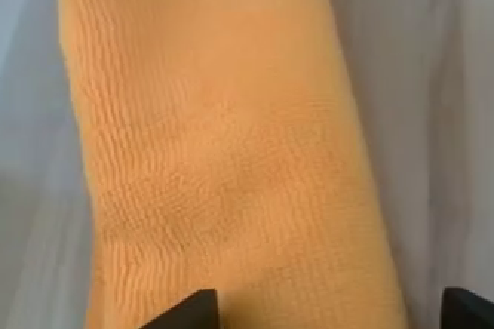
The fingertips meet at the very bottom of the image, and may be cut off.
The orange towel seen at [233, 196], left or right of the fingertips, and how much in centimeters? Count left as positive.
2.4
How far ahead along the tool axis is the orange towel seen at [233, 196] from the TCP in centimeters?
2.4
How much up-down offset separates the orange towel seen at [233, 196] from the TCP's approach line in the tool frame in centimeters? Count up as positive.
2.1
